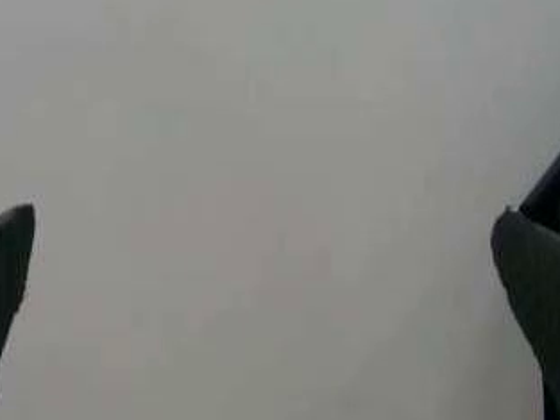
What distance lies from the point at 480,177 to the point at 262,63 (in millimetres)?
192

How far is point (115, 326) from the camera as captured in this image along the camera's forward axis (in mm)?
503

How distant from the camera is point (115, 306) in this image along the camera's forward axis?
501 mm

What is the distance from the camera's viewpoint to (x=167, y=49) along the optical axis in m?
0.48

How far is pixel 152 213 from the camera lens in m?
0.49

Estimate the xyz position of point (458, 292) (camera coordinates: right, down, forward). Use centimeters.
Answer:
(14.8, 5.2, 50.5)

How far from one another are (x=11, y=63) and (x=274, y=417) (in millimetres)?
326

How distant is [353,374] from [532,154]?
0.20 meters

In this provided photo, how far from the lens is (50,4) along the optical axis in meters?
0.48

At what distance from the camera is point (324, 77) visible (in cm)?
48.9

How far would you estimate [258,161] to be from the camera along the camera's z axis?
494 millimetres

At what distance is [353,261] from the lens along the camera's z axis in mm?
502

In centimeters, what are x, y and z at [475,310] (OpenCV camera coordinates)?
(16.2, 6.3, 50.6)

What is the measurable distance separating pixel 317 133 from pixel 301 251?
7.6 cm

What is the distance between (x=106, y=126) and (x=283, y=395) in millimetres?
234

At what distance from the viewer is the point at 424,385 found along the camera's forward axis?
0.51 meters

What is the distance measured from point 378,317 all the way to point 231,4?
0.23 m

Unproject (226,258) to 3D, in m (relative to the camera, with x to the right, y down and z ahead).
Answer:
(-0.047, 0.031, 0.500)
